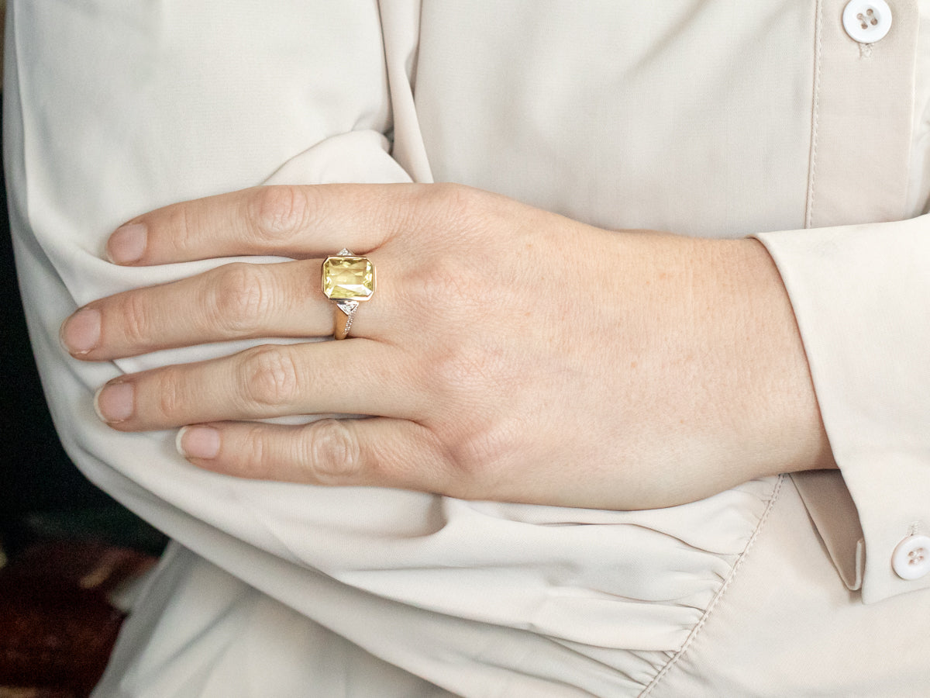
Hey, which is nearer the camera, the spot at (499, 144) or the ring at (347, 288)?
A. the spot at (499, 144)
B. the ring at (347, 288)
B.
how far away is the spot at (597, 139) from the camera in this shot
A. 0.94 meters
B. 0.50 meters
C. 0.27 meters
C.
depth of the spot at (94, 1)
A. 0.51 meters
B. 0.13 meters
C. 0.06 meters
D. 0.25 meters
D.
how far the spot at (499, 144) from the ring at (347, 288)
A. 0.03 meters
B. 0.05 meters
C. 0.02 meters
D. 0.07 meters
D.
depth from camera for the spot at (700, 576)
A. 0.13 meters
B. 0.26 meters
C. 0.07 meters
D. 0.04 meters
B.
